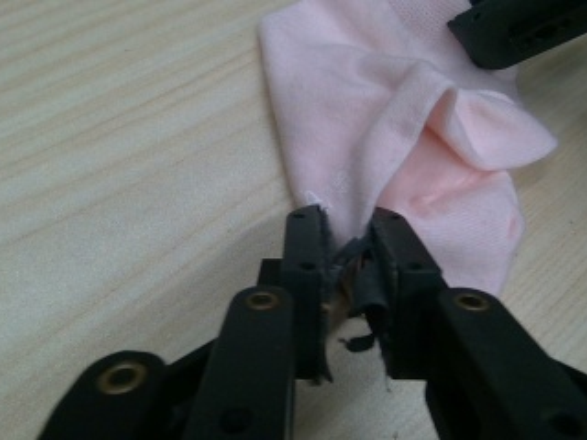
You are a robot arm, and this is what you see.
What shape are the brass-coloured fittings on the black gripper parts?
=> Round, like rings
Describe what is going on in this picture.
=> A black gripper is pinching a soft, pale pink piece of fabric that looks like a sock. The fabric is over a light surface with a wood grain pattern. Another black part reaches in at the top right and touches or overlaps the fabric.
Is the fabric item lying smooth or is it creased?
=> It is creased and bunched up, with loose folds.
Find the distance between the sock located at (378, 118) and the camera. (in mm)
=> 98
